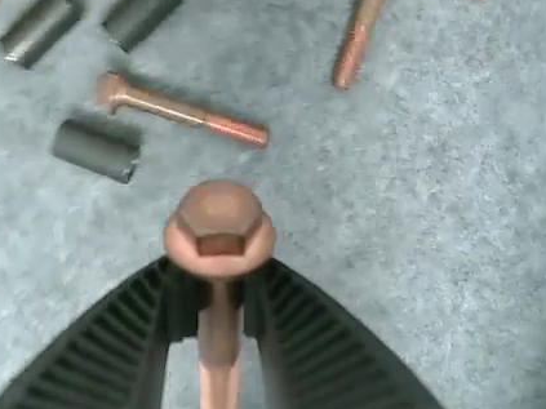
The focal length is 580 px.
* **pixel (133, 389) depth estimate:** 3.4 in.
* **camera range to pixel (149, 376):** 3.6 in.
* **the grey mat at (458, 191)/the held bolt at (217, 232) farther from lens:** The grey mat.
* **pixel (385, 174) range from camera:** 10.3 in.
